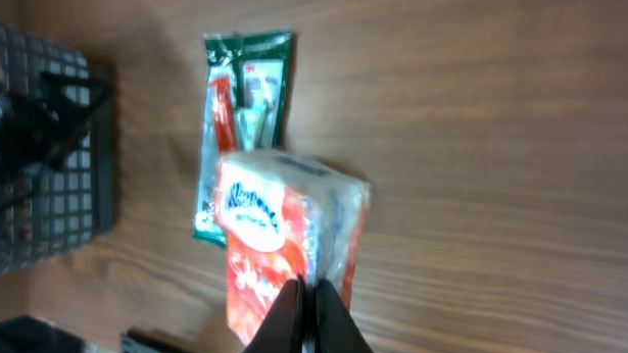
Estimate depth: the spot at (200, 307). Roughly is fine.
51 cm from the camera.
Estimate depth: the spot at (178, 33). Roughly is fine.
52 cm from the camera.
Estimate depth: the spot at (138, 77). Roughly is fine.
57 cm from the camera.
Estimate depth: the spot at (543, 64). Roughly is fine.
30 cm from the camera.
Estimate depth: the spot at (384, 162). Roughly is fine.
37 cm from the camera.
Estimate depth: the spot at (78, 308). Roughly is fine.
68 cm from the camera.
